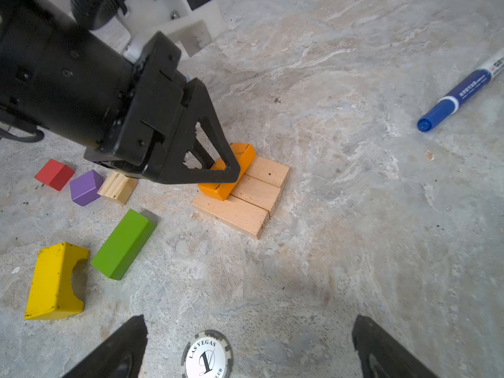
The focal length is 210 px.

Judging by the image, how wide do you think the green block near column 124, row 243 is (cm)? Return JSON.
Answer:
{"value_cm": 3.2}
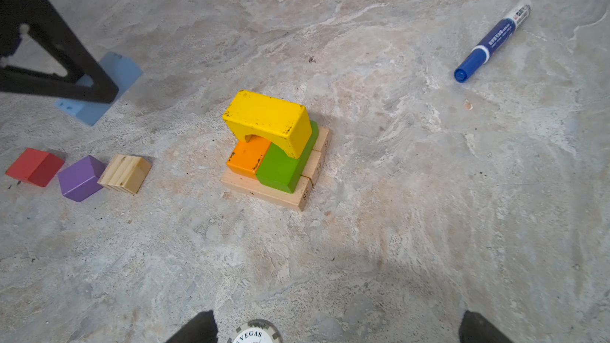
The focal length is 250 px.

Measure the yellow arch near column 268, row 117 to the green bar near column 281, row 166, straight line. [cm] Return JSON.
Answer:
{"value_cm": 3.6}
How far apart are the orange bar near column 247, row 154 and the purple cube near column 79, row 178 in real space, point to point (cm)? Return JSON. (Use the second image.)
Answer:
{"value_cm": 16.5}
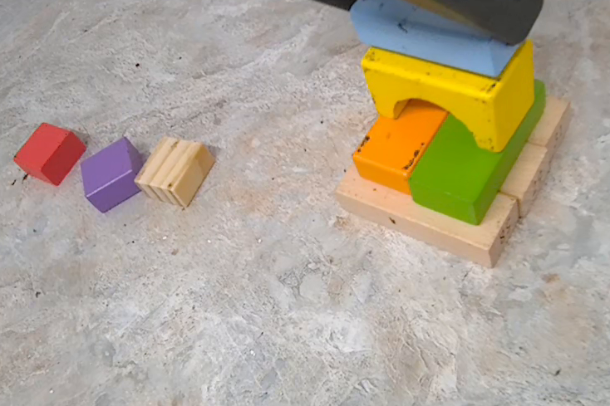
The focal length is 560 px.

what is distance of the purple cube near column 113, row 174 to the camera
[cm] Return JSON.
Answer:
{"value_cm": 30.5}
